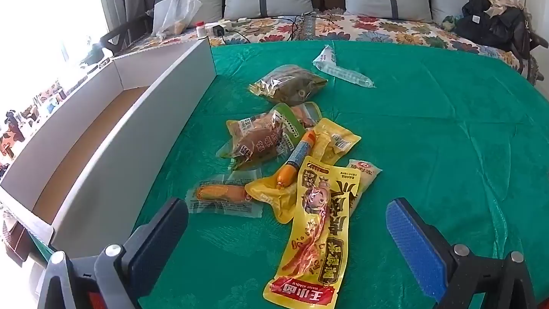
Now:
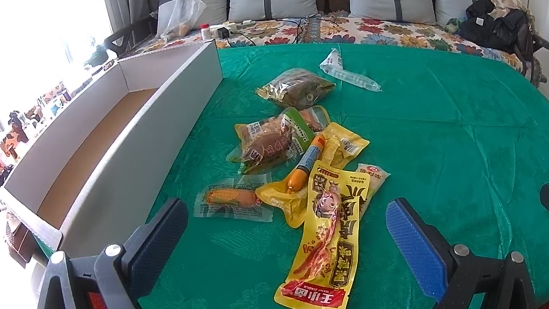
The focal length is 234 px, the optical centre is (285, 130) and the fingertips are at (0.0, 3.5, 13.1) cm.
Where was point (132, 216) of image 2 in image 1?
[124, 212]
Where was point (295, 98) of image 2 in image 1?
[287, 94]
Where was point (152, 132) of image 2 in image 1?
[143, 129]
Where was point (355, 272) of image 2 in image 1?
[345, 270]
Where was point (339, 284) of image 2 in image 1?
[328, 281]
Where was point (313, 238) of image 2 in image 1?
[302, 234]
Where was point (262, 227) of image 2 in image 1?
[252, 223]
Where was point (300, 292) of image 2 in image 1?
[288, 289]
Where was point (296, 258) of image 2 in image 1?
[285, 254]
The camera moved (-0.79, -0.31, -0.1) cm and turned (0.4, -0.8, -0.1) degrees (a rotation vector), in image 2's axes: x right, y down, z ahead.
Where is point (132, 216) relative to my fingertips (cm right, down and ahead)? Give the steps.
In image 1: (124, 212)
Lens distortion: too large to triangulate
Depth by eye ≈ 22.0 cm
Right of the camera ≈ -18.0 cm
Down from the camera ≈ 10.1 cm
From the fingertips = (right, down, depth) − fingertips = (-18.0, 10.1, 22.0) − (0.0, 3.5, 13.1) = (-18.0, 6.6, 8.9) cm
Between the fingers? no
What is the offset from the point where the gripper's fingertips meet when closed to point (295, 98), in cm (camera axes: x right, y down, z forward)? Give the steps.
In image 1: (287, 94)
Lens distortion: small
With the camera's turn undone = (287, 94) rotated by (-0.4, 0.8, 0.1) degrees = (290, 96)
Parallax in x = 290 − 295 = -5 px, too small to triangulate
Depth by eye ≈ 36.1 cm
Right of the camera = (x − centre x) × depth / focal length = (295 − 285) × 36.1 / 234 = 1.5 cm
Down from the camera = (y − centre y) × depth / focal length = (98 − 130) × 36.1 / 234 = -4.9 cm
From the fingertips = (right, down, depth) − fingertips = (1.5, -4.9, 36.1) − (0.0, 3.5, 13.1) = (1.5, -8.4, 23.0) cm
Between the fingers? no
